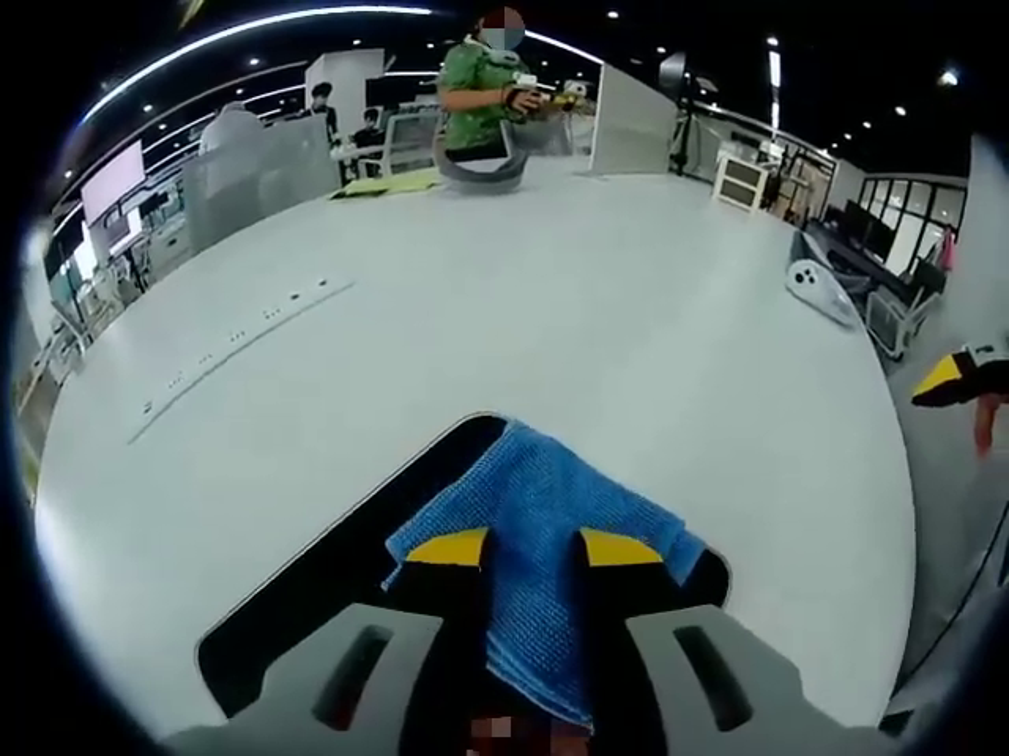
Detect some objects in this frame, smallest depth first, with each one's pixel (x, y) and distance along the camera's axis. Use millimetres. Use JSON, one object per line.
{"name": "white power strip", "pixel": [271, 317], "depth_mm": 254}
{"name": "yellow-green cloth", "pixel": [424, 178], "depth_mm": 681}
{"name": "gray office chair", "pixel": [410, 137], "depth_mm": 2005}

